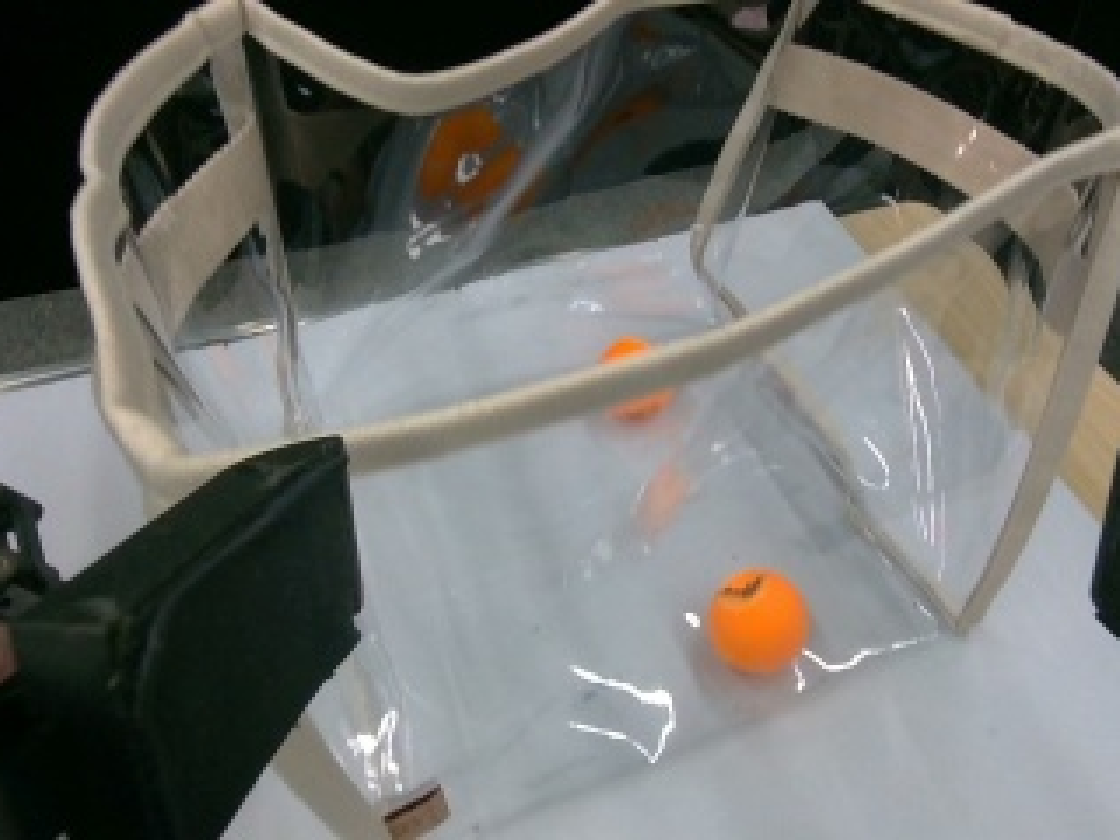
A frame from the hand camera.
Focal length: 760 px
Width of the orange ball @ [757, 610] greater than 96 millimetres? (yes/no)
No.
What's the depth to the orange ball @ [757, 610] in mm?
294
Find the depth of the bag. Give it in mm.
455
